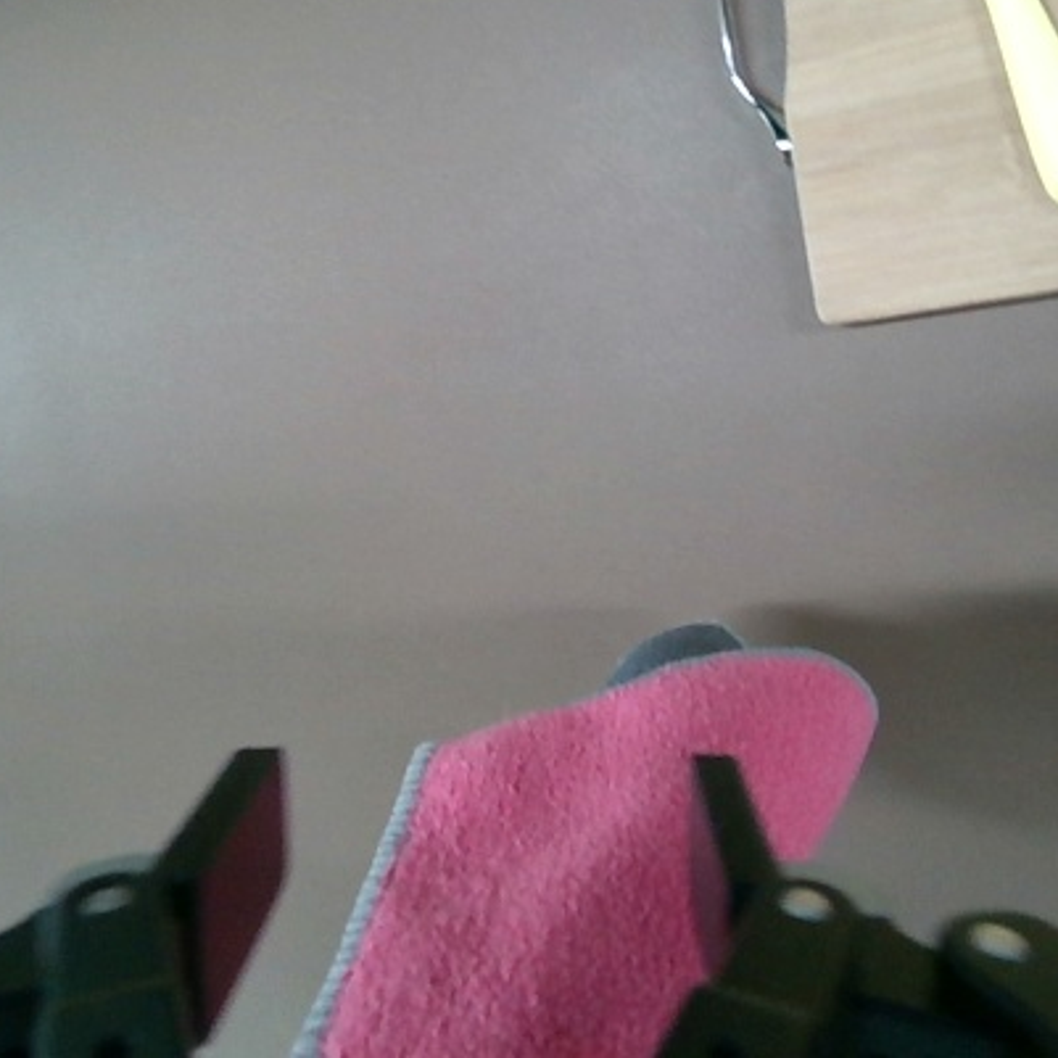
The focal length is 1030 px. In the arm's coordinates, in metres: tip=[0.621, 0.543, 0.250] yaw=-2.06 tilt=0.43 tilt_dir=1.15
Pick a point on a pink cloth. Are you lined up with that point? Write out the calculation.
Pink cloth: pixel (521, 924)
Spot straight below the gripper: (798, 496)
Offset right in the image: about 0.003 m
Offset up in the image: about -0.023 m
Image right, in the arm's axes = (cos(yaw), sin(yaw)) = (cos(-2.06), sin(-2.06)) = (-0.470, -0.883)
Image up, in the arm's axes = (-sin(yaw), cos(yaw)) = (0.883, -0.470)
Move = offset right * image right + offset up * image up = 0.003 * (-0.470, -0.883) + (-0.023) * (0.883, -0.470) = (-0.022, 0.008) m
New position = tip + move = (0.621, 0.543) + (-0.022, 0.008) = (0.599, 0.551) m
Length of the move = sqrt((-0.022)^2 + 0.008^2) = 0.023 m
Lined up (within 0.02 m)? 0.023 >= 0.02, so no
